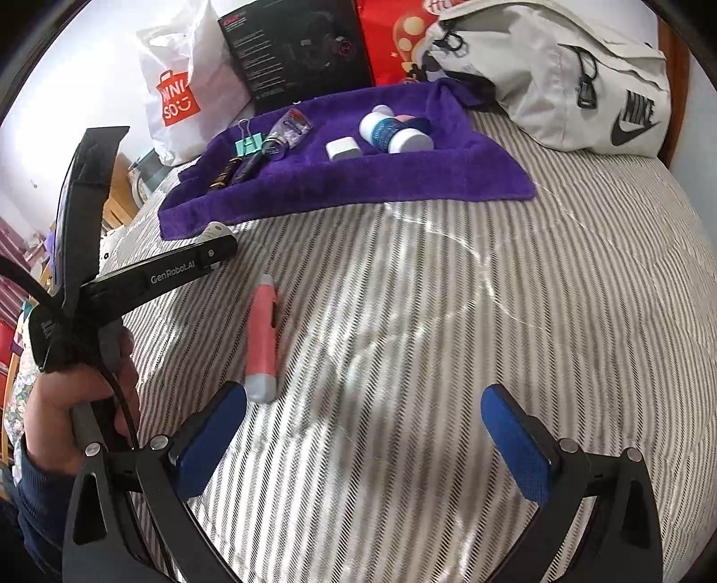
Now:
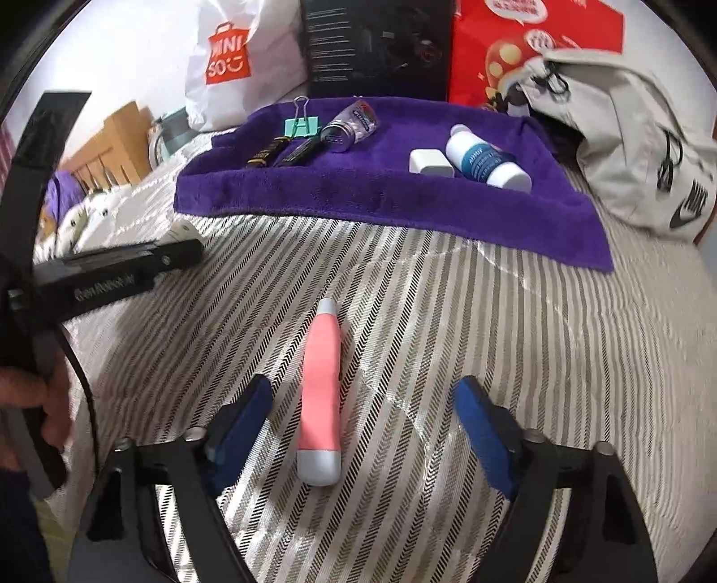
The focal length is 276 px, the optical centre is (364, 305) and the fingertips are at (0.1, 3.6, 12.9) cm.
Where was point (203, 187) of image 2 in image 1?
[178, 217]
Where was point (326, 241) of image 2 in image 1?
[268, 235]
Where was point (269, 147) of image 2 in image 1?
[225, 169]
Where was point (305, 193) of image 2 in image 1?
[249, 202]
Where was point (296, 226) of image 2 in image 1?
[249, 229]
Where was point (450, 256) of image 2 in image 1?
[359, 223]
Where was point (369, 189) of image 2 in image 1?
[289, 187]
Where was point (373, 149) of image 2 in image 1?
[306, 149]
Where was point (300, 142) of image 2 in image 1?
[249, 158]
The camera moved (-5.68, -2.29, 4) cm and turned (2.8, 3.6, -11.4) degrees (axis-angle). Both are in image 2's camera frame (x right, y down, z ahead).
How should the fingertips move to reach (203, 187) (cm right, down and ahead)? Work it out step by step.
In image 1: (178, 217)
Lens distortion: too large to triangulate
Estimated depth ≈ 18.2 cm
Right of the camera ≈ -13.1 cm
Down from the camera ≈ -9.6 cm
Offset = (right, down, depth) - fingertips = (-13.1, -9.6, 18.2) - (0.1, 3.6, 12.9) = (-13.2, -13.2, 5.3) cm
Would the fingertips close on that exact spot? no
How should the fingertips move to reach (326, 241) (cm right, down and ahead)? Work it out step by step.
In image 1: (268, 235)
Lens distortion: too large to triangulate
Estimated depth ≈ 17.4 cm
Right of the camera ≈ -2.5 cm
Down from the camera ≈ -4.2 cm
Offset = (right, down, depth) - fingertips = (-2.5, -4.2, 17.4) - (0.1, 3.6, 12.9) = (-2.6, -7.8, 4.5) cm
Would the fingertips close on that exact spot? no
